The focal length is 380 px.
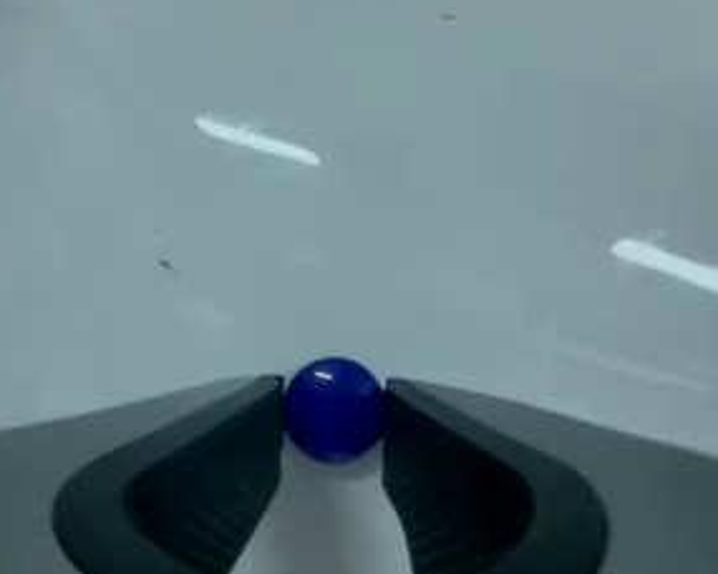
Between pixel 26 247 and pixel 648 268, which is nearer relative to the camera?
pixel 648 268

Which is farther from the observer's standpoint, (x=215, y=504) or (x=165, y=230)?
(x=165, y=230)

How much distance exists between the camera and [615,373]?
0.113 m

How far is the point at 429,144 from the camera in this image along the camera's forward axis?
13.8 centimetres

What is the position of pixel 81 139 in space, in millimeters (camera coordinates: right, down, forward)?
(-142, -68, 155)

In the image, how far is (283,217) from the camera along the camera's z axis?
13.5cm

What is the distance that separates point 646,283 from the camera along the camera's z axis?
0.387 ft

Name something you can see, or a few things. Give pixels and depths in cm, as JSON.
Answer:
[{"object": "small blue ball magnet", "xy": [336, 409], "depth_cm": 11.1}]

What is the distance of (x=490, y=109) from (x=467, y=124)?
13 mm

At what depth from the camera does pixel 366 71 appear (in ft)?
0.492

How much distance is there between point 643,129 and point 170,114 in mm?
215

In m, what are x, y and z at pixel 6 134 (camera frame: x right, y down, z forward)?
(-0.215, -0.079, 0.164)

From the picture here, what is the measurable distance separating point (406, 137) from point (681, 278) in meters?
0.116

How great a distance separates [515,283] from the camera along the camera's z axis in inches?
4.83

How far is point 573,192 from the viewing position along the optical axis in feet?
0.422

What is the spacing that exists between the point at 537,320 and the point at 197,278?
4.57 inches

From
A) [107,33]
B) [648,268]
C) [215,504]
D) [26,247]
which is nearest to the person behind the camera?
[215,504]

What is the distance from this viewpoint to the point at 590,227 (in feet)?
0.409
